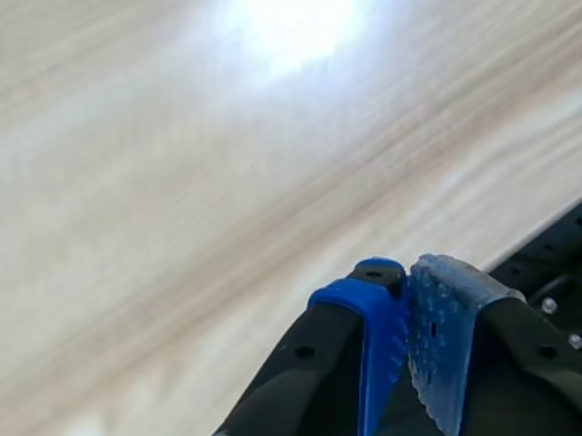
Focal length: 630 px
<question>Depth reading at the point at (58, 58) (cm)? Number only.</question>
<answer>21.0</answer>
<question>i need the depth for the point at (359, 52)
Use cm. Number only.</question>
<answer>21.3</answer>
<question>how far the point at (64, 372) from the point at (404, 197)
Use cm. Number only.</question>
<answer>11.7</answer>
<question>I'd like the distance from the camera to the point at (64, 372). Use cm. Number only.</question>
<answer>19.1</answer>
